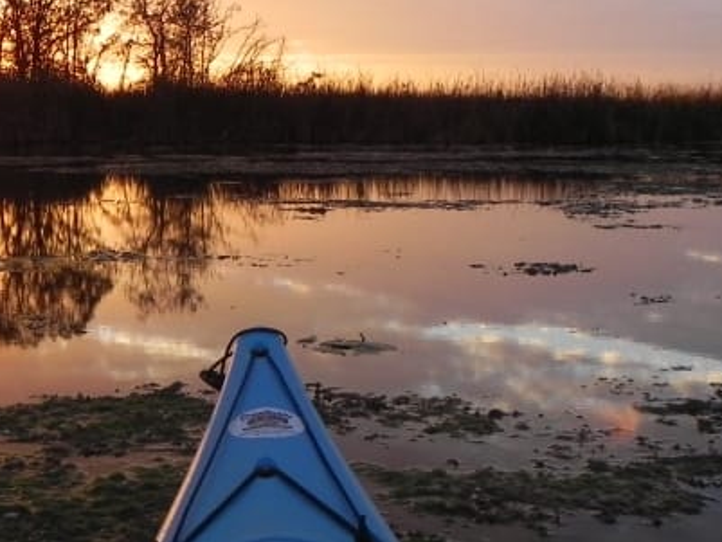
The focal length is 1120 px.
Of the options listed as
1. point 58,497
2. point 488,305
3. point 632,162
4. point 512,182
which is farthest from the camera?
point 632,162

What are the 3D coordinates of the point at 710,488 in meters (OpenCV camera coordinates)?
(1.42, 0.90, 4.94)

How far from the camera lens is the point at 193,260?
33.8 ft

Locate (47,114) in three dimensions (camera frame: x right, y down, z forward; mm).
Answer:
(-8402, -4224, 29303)

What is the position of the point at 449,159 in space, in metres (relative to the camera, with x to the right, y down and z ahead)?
(1.95, -2.56, 26.49)

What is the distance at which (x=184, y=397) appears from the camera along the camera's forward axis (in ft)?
19.4

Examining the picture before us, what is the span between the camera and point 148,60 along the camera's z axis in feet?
125

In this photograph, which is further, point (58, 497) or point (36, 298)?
point (36, 298)

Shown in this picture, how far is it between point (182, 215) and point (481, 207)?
162 inches

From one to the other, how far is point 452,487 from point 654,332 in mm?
3501

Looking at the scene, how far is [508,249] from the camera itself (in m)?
11.5

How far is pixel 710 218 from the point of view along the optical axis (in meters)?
14.4

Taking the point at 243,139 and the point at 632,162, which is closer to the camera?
the point at 632,162

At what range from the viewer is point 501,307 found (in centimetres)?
853

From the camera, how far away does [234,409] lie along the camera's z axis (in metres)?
4.01

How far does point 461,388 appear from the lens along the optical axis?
249 inches

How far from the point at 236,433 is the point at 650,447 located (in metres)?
2.40

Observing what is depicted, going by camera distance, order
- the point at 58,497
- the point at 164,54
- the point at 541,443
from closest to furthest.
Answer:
1. the point at 58,497
2. the point at 541,443
3. the point at 164,54

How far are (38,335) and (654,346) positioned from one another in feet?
12.9

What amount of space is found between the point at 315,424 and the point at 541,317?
4518 millimetres

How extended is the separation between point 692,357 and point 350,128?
2492 centimetres

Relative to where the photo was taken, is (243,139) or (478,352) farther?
(243,139)

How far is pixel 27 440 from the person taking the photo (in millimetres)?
5081
